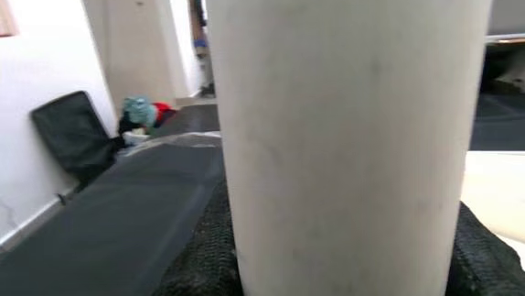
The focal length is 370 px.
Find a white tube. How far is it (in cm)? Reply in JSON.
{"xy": [348, 59], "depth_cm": 5.1}
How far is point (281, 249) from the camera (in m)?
0.05
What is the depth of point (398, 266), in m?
0.05
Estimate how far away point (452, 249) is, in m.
0.06
